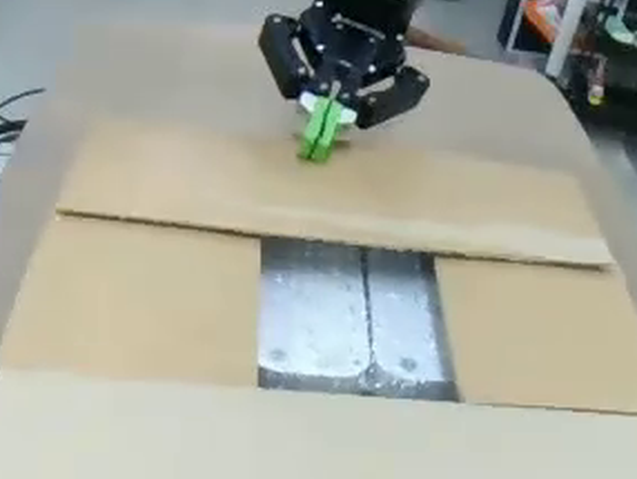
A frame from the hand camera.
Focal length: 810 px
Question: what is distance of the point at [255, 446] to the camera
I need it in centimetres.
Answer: 31.5 cm.

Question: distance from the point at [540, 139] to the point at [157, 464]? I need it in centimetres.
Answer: 67.6 cm.

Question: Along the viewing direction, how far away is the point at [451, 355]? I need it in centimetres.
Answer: 40.3 cm.

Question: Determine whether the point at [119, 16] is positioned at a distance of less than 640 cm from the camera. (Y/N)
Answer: Y.

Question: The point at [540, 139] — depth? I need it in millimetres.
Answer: 866 mm.

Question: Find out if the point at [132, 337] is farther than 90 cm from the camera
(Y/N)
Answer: N.

